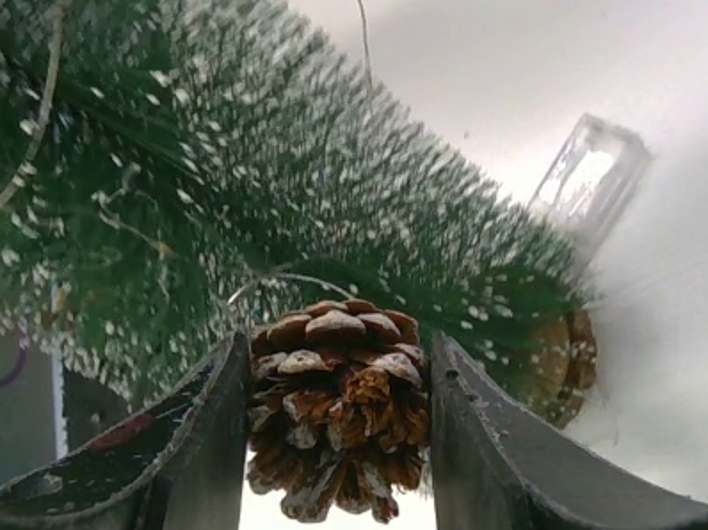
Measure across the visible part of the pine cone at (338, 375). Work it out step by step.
Physical span ~ 3.9 cm
Opposite edges: (338, 303), (338, 505)
Span in pixels = 505 - 303 = 202 px
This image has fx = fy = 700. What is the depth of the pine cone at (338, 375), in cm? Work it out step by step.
Distance from the camera = focal length * physical span / span in pixels = 700 * 3.9 / 202 = 13.5 cm
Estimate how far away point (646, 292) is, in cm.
34.1
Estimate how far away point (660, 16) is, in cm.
37.3
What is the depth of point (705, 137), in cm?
34.5
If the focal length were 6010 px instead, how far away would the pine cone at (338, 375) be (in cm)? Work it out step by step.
Distance from the camera = focal length * physical span / span in pixels = 6010 * 3.9 / 202 = 116.0 cm
